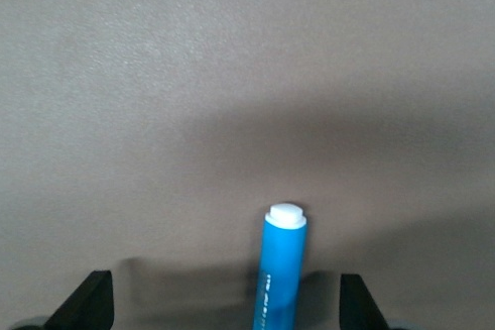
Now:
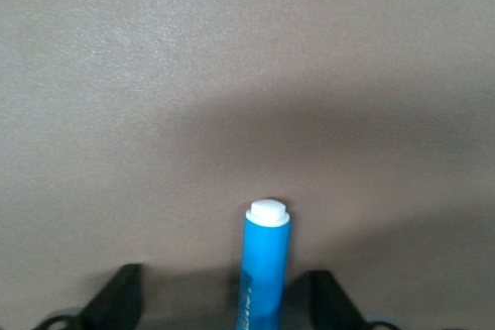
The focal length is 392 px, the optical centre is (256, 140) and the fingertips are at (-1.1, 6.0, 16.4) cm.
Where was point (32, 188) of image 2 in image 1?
[64, 188]
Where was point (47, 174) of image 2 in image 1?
[79, 175]
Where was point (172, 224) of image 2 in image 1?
[195, 225]
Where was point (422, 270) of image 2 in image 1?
[432, 272]
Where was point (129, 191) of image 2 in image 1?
[155, 193]
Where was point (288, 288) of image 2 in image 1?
[304, 286]
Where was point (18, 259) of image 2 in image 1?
[49, 255]
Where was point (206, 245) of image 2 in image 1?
[227, 245]
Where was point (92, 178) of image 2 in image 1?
[120, 180]
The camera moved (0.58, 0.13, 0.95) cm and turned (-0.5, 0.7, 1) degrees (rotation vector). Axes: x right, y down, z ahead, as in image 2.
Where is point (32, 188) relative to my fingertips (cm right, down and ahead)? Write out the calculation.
Match in image 1: (64, 188)
Lens distortion: small
Without the rotation = (64, 188) rotated by (0.5, -0.7, -1) degrees = (59, 188)
Shift in x = 59 - 32 = 27 px
Pixels from centre = 59 - 256 = -197 px
Depth = (focal length · move right - pixels from centre · move ahead) / shift = (392 · 0.58 - (-197) · 0.95) / 27 = (227.36 - (-187.15)) / 27 = 414.51 / 27 = 15.4 cm
Right of the camera = (x - centre x) · depth / focal length = (32 - 256) · 15.4 / 392 = -8.8 cm
Down from the camera = (y - centre y) · depth / focal length = (188 - 140) · 15.4 / 392 = 1.9 cm
From the fingertips = (right, down, depth) - fingertips = (-8.8, 1.9, 15.4) - (-1.1, 6.0, 16.4) = (-7.7, -4.1, -1.0) cm
Between the fingers? no
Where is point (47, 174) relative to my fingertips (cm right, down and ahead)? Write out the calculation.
Match in image 1: (79, 175)
Lens distortion: small
Without the rotation = (79, 175) rotated by (0.5, -0.7, -1) degrees = (74, 175)
Shift in x = 74 - 47 = 27 px
Pixels from centre = 74 - 256 = -182 px
Depth = (focal length · move right - pixels from centre · move ahead) / shift = (392 · 0.58 - (-182) · 0.95) / 27 = (227.36 - (-172.9)) / 27 = 400.26 / 27 = 14.8 cm
Right of the camera = (x - centre x) · depth / focal length = (47 - 256) · 14.8 / 392 = -7.9 cm
Down from the camera = (y - centre y) · depth / focal length = (174 - 140) · 14.8 / 392 = 1.3 cm
From the fingertips = (right, down, depth) - fingertips = (-7.9, 1.3, 14.8) - (-1.1, 6.0, 16.4) = (-6.8, -4.7, -1.6) cm
Between the fingers? no
